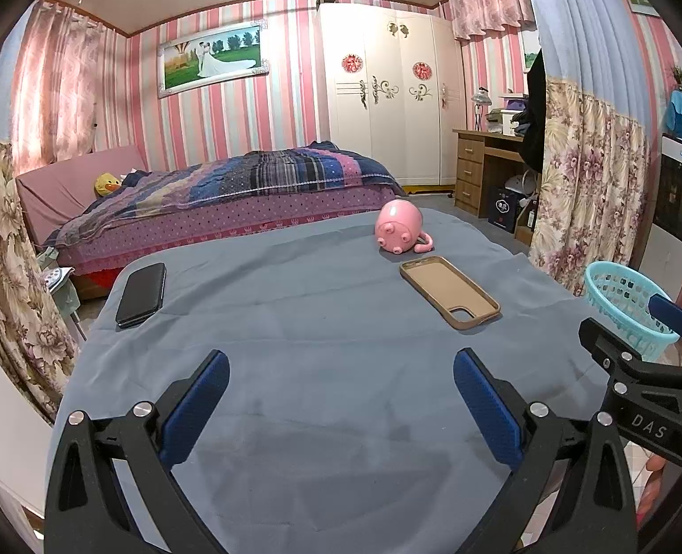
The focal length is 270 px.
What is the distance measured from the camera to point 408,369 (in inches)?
9.42

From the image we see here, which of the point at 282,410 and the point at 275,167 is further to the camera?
the point at 275,167

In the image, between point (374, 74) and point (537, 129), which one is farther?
point (374, 74)

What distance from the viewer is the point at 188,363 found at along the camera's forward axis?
250mm

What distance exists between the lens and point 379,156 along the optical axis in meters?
2.553

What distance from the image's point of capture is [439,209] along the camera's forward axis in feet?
7.527

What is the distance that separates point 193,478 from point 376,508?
137 mm

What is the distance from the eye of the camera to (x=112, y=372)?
0.223m

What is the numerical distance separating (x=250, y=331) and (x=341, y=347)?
10.7 cm

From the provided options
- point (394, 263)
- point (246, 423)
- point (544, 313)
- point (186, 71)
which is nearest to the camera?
point (246, 423)

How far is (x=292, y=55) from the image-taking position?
2314 mm

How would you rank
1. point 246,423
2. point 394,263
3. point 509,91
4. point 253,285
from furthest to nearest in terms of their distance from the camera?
point 509,91
point 394,263
point 253,285
point 246,423

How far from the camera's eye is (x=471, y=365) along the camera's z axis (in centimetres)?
9.5

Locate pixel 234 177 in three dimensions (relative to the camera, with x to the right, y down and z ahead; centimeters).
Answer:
(-52.4, -49.4, 122.4)

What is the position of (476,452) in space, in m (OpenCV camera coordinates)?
(0.103, 0.133, 0.158)

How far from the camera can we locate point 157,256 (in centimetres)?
47.2

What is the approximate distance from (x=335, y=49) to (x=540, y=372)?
2.843m

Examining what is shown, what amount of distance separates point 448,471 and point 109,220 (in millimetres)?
1646

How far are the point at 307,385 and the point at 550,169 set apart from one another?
1022 millimetres

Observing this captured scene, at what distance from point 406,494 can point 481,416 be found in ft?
0.372

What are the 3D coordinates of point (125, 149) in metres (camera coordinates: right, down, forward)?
(-2.396, -1.419, 2.103)

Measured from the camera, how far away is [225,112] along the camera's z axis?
98.10 inches

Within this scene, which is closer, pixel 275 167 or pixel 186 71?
pixel 275 167
